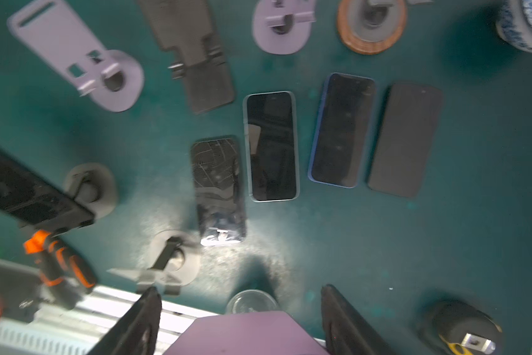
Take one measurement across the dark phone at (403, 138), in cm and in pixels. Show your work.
Real size ≈ 7.3 cm
Opposite edges: (380, 132), (431, 145)
Size in the image = √((431 − 380)² + (145 − 132)²) = 53 px
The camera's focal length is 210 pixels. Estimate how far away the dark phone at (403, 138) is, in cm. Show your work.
Distance = focal length × real size / size in the image = 210 × 7.3 / 53 = 28.9 cm
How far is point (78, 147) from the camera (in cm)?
33.3
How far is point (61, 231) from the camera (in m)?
0.289
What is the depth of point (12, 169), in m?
0.201
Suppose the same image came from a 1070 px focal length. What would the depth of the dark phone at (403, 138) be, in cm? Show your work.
Distance = focal length × real size / size in the image = 1070 × 7.3 / 53 = 147.4 cm
